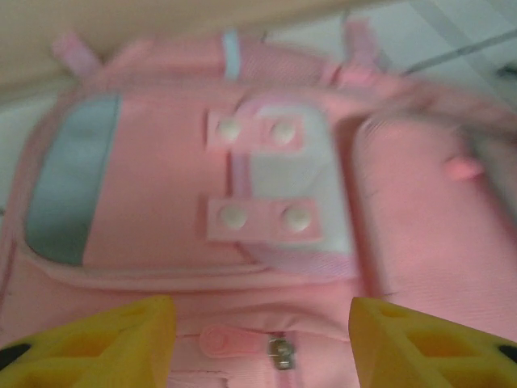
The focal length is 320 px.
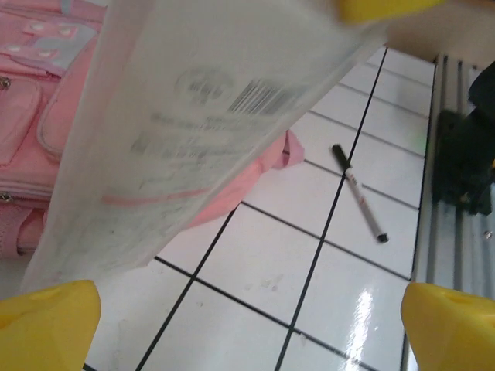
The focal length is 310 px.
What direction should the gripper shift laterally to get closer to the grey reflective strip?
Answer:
left
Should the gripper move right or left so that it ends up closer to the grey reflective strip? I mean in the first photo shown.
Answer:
left
